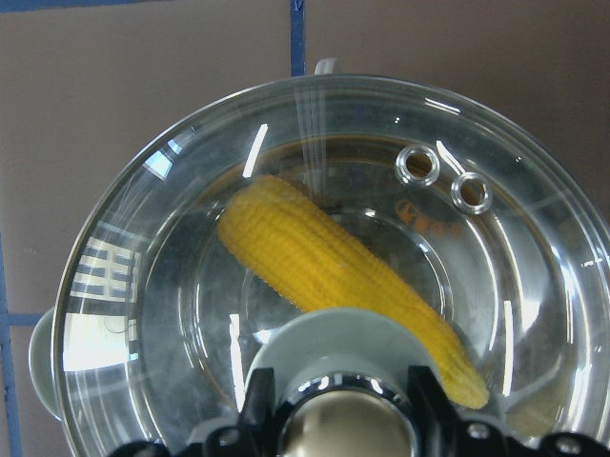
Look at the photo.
Checking: how far is the spot at pixel (175, 283) from my camera right now?
A: 6.3 cm
B: 11.8 cm
C: 22.4 cm
Answer: C
What's the camera's distance to the spot at pixel (21, 280)?
A: 34.3 cm
B: 65.8 cm
C: 126.4 cm
Answer: A
From where this photo was taken, how far away is the spot at pixel (570, 128)?
A: 52.1 cm
B: 90.6 cm
C: 17.2 cm
D: 29.9 cm
Answer: D
How far apart, point to point, are the spot at pixel (343, 89) and the spot at pixel (570, 128)?
A: 30.7 cm
B: 47.7 cm
C: 12.7 cm
D: 19.7 cm
Answer: D
In terms of distance to the camera, which is greater: the spot at pixel (542, 354) or the spot at pixel (343, 89)?
A: the spot at pixel (343, 89)
B: the spot at pixel (542, 354)
Answer: B
Depth check: which is nearer the camera, the spot at pixel (571, 326) or the spot at pixel (383, 241)?
A: the spot at pixel (383, 241)
B: the spot at pixel (571, 326)
Answer: B
Estimate the true distance between the spot at pixel (542, 354) and the spot at pixel (383, 241).
A: 21.2 cm
B: 7.3 cm
C: 14.9 cm
D: 10.4 cm
Answer: D
